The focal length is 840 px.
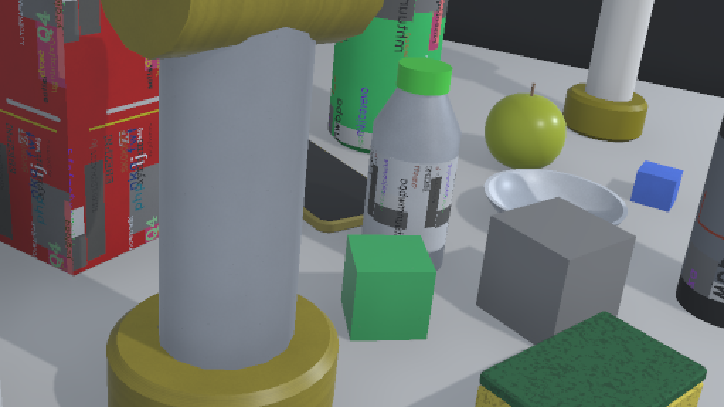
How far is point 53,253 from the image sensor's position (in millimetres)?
464

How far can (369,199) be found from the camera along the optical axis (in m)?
0.485

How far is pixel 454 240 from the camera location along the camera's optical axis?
53.7 centimetres

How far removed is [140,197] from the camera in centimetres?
48.4

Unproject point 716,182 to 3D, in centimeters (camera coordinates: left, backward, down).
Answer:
(-19.7, -45.0, -1.2)

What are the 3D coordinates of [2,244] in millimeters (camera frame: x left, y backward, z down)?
(195, -486, 22)

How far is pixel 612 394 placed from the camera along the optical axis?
334mm

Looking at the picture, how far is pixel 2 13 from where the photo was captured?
426mm

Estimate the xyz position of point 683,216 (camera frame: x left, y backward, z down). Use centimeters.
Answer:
(-23.9, -60.6, 1.0)

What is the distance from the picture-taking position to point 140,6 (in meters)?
0.280

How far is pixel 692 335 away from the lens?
1.495 feet

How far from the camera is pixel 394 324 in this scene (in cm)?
42.5
